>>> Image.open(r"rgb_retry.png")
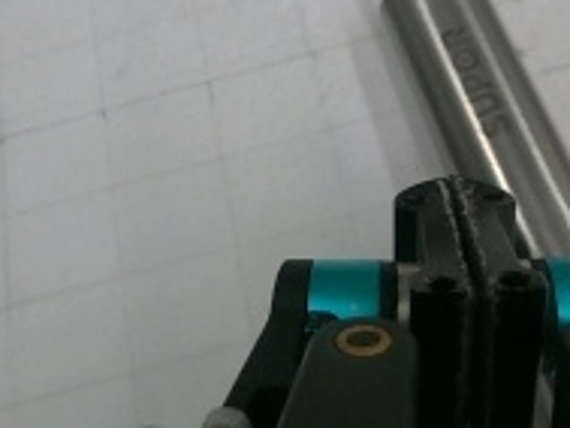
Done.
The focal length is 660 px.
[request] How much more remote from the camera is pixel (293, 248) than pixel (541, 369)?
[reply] 5.6 centimeters
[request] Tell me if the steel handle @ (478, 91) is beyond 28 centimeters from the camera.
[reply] no
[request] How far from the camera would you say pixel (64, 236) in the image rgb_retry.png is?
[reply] 14.3 centimeters
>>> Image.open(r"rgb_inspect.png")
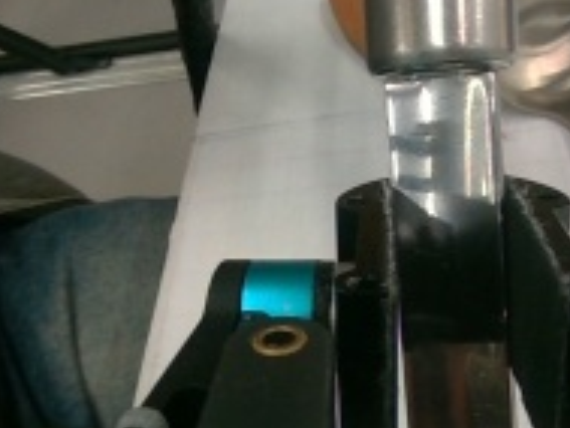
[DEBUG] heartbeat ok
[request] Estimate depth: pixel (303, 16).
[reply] 37.6 centimeters
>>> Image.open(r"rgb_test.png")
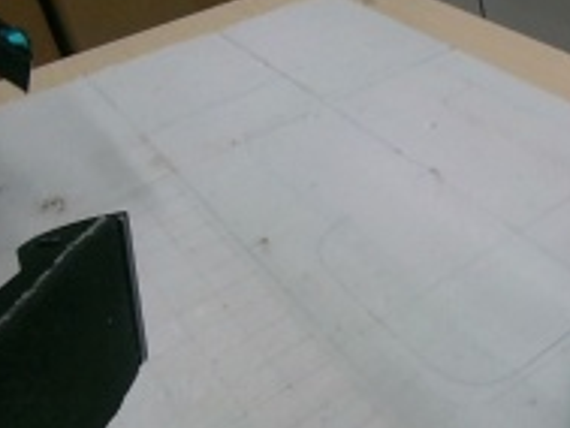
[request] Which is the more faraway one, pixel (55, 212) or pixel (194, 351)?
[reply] pixel (55, 212)
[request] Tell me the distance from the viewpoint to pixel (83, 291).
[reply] 8.2 centimeters
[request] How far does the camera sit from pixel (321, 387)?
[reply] 30.7 centimeters
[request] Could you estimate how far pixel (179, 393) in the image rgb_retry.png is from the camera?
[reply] 12.6 centimeters
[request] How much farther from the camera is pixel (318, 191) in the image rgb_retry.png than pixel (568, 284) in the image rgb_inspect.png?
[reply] 6.4 centimeters
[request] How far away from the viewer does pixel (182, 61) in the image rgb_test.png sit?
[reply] 60.6 centimeters
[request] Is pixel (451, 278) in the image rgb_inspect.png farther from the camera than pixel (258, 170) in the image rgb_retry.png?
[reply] no
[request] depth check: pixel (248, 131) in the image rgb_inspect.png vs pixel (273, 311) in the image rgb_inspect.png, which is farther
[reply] pixel (248, 131) in the image rgb_inspect.png
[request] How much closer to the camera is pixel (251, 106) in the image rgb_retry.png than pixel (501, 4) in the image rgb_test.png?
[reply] 205.5 centimeters
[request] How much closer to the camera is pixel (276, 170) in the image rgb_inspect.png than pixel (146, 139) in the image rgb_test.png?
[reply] 20.6 centimeters
